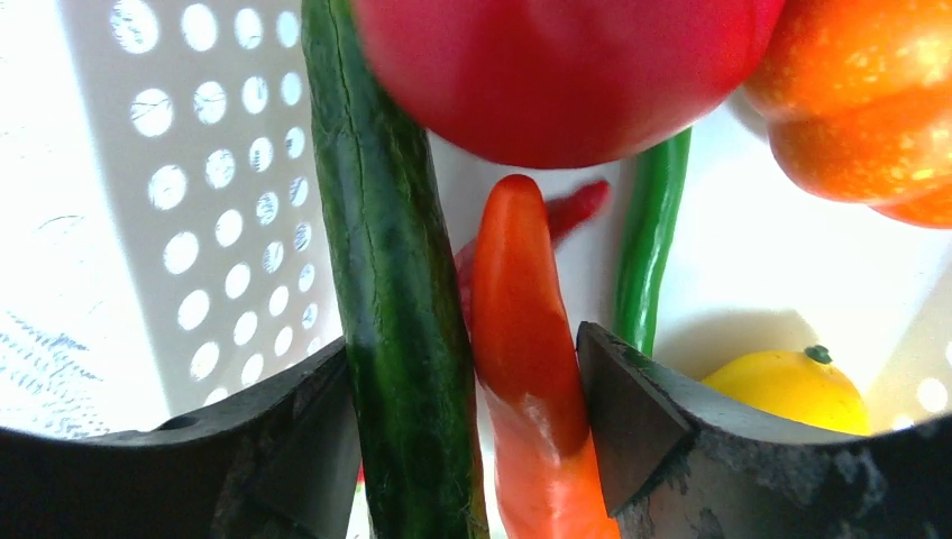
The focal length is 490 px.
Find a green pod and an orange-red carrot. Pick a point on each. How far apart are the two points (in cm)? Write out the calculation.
Green pod: pixel (651, 240), depth ≈ 14.9 cm
Orange-red carrot: pixel (522, 316), depth ≈ 10.9 cm
Gap in the image plane ≈ 4.7 cm
Depth gap = 14.9 − 10.9 = 4.0 cm
Distance = √(gap in the image plane² + depth gap²) = √(4.7² + 4.0²) = 6.2 cm
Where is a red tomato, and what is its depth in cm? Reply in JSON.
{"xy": [563, 67], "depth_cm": 7.7}
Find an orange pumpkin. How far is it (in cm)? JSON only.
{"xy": [864, 101], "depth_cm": 8.4}
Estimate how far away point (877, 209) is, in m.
0.10
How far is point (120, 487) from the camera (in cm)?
4.8
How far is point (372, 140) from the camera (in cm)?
9.7
